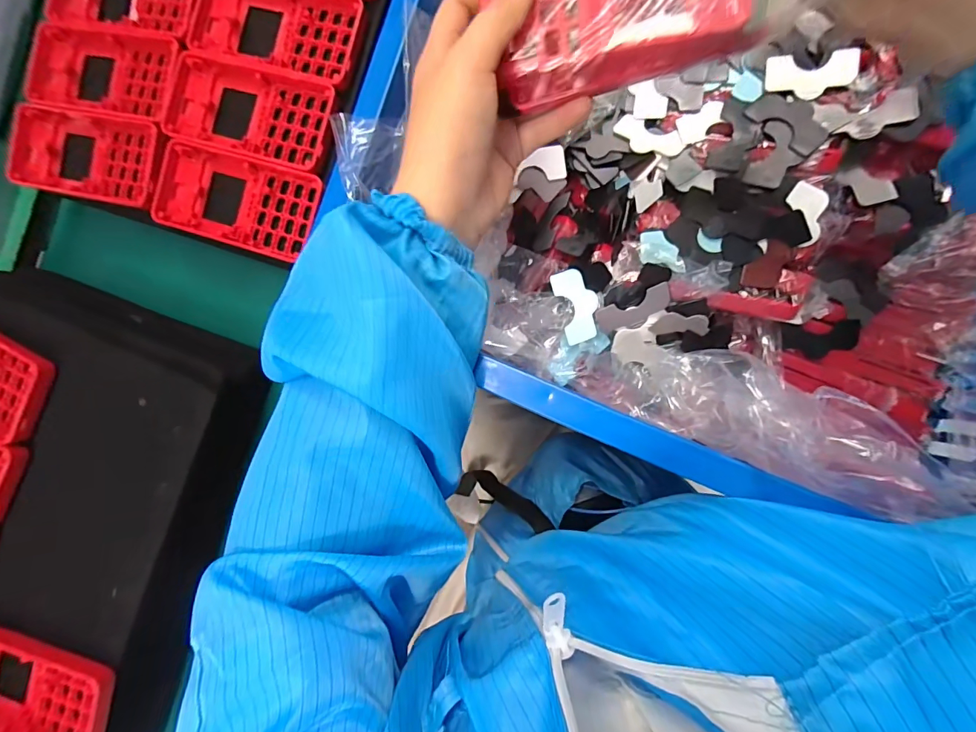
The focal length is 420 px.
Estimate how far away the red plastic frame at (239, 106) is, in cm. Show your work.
Edge pixels: (173, 92), (331, 135)
Actual size ≈ 11.8 cm
Apparent size = √((331 − 173)² + (135 − 92)²) = 164 px
Distance = focal length × actual size ÷ apparent size = 420 × 11.8 ÷ 164 = 30.2 cm
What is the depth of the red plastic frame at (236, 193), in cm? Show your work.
Edge pixels: (157, 177), (313, 223)
Actual size ≈ 11.8 cm
Apparent size = √((313 − 157)² + (223 − 177)²) = 163 px
Distance = focal length × actual size ÷ apparent size = 420 × 11.8 ÷ 163 = 30.4 cm
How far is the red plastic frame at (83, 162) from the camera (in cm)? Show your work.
Edge pixels: (8, 140), (158, 167)
Actual size ≈ 11.6 cm
Apparent size = √((158 − 8)² + (167 − 140)²) = 152 px
Distance = focal length × actual size ÷ apparent size = 420 × 11.6 ÷ 152 = 32.1 cm
